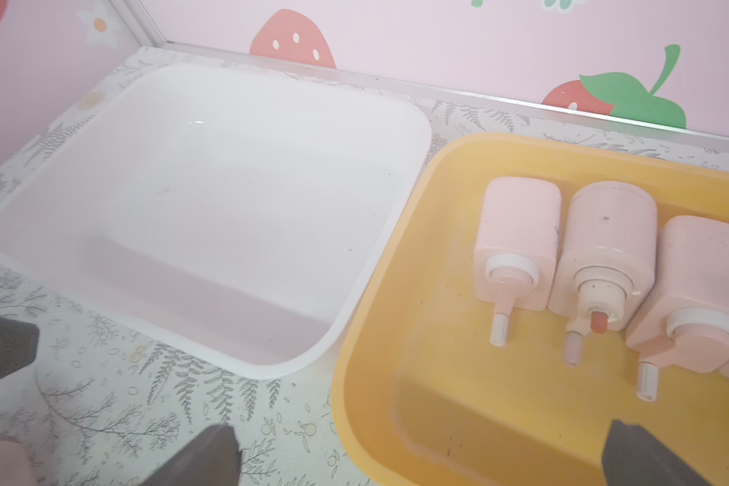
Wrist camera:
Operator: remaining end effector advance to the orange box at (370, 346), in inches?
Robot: about 5.3 in
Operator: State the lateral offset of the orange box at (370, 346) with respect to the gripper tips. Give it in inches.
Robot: left by 1.3 in
